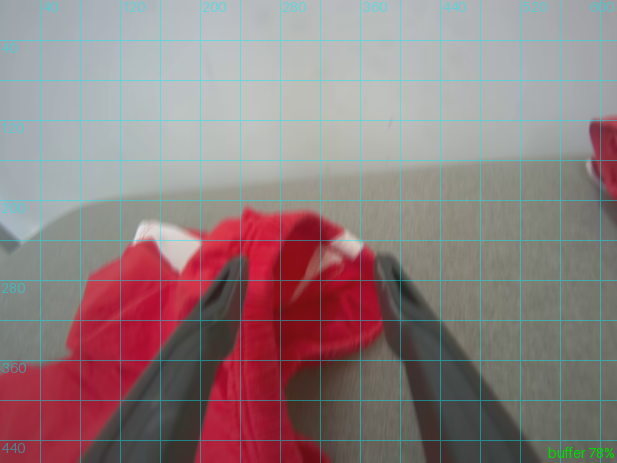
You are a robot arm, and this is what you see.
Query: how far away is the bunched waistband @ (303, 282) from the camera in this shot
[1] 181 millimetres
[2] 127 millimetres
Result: [1] 181 millimetres
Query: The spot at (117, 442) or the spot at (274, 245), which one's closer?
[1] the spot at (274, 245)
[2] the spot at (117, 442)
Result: [2] the spot at (117, 442)
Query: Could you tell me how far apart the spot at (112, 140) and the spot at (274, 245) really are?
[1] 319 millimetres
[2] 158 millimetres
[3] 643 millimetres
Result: [3] 643 millimetres
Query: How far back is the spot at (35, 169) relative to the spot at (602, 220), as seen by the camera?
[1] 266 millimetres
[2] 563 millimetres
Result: [2] 563 millimetres
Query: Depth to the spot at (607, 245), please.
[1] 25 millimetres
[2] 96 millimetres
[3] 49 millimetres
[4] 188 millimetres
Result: [4] 188 millimetres
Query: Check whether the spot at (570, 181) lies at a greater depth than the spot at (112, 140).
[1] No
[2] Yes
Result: [1] No
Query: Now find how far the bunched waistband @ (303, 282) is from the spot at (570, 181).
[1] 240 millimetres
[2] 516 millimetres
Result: [1] 240 millimetres
